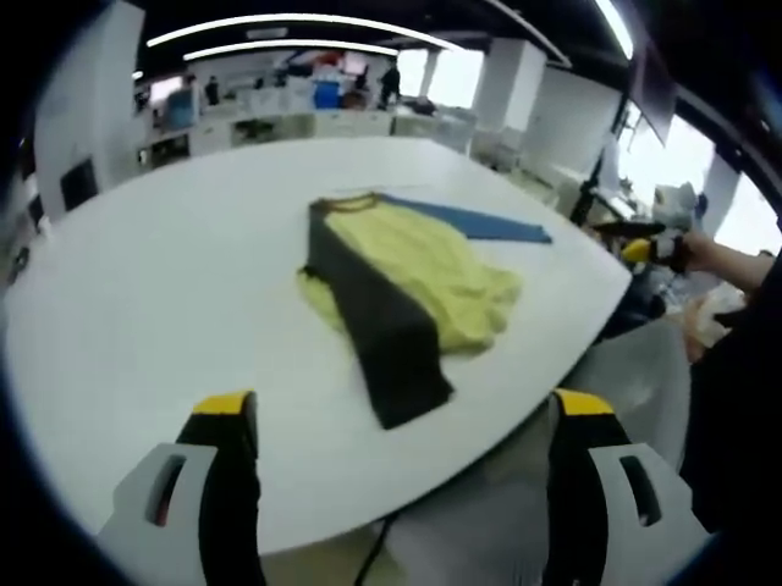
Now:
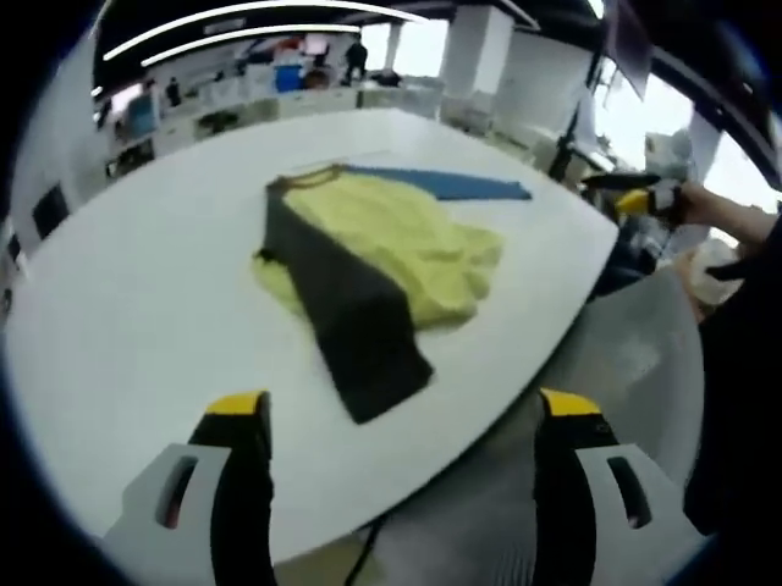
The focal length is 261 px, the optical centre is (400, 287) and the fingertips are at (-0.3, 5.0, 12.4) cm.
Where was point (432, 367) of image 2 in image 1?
[453, 388]
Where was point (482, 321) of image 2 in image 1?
[498, 352]
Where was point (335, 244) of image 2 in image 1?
[371, 269]
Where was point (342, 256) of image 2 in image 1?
[380, 283]
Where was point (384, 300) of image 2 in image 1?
[417, 328]
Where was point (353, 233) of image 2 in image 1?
[391, 263]
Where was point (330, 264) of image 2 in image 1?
[369, 289]
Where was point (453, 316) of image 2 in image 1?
[474, 346]
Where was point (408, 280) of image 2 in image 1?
[438, 309]
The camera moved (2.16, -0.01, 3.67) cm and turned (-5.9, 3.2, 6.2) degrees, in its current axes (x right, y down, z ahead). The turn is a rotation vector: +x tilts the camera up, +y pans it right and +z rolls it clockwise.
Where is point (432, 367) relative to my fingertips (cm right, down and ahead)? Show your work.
In image 1: (453, 388)
Lens distortion: too large to triangulate
Depth by eye ≈ 23.7 cm
Right of the camera ≈ 3.0 cm
Down from the camera ≈ 7.6 cm
Offset = (right, down, depth) - fingertips = (3.0, 7.6, 23.7) - (-0.3, 5.0, 12.4) = (3.3, 2.6, 11.3) cm
If I closed now, would that point be between the fingertips? no
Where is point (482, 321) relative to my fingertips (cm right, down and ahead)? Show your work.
In image 1: (498, 352)
Lens distortion: small
With the camera's turn undone = (498, 352) rotated by (5.9, -3.2, -6.2) degrees = (485, 313)
Disparity in y = 313 - 321 = -8 px, too small to triangulate
Depth by eye ≈ 28.7 cm
Right of the camera ≈ 9.3 cm
Down from the camera ≈ 4.0 cm
Offset = (right, down, depth) - fingertips = (9.3, 4.0, 28.7) - (-0.3, 5.0, 12.4) = (9.6, -1.0, 16.3) cm
If I closed now, would that point be between the fingertips? no
